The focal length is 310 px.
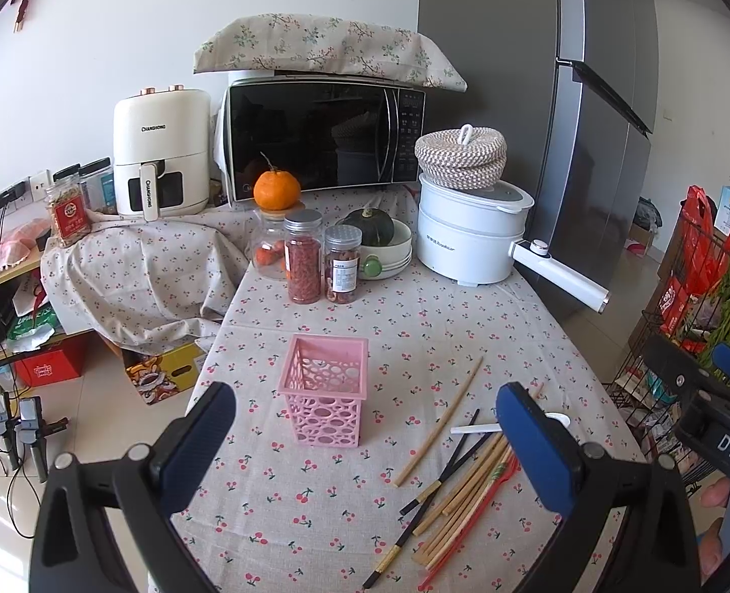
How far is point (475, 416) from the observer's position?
1.080 feet

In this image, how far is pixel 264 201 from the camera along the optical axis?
0.474m

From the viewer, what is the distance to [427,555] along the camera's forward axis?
19.5 centimetres

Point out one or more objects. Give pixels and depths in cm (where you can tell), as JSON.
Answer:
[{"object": "white electric pot", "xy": [468, 238], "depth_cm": 49.9}, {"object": "microwave", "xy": [323, 137], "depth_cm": 56.7}, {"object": "cherry-print tablecloth", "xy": [328, 516], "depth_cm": 23.0}, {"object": "squash", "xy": [379, 243], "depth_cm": 53.4}, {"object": "air fryer", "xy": [162, 152], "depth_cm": 46.2}, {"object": "pink perforated basket", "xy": [326, 388]}]

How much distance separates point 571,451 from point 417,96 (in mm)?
713

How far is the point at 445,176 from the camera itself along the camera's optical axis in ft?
1.521

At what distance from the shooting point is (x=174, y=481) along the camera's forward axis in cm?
6.0

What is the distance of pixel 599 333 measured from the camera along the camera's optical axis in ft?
3.283

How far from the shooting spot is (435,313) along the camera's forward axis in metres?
0.493

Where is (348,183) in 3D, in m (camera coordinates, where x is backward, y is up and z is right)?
(-0.650, 0.247, -0.035)

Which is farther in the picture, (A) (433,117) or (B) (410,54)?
(A) (433,117)

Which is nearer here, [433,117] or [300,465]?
[300,465]

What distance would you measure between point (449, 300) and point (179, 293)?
55.1cm

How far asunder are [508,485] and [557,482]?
0.843 ft

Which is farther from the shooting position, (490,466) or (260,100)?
(260,100)

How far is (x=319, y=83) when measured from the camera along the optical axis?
0.485m

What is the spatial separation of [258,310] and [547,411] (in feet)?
1.450

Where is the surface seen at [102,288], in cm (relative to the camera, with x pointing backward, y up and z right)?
(-47.8, 1.7, -54.9)
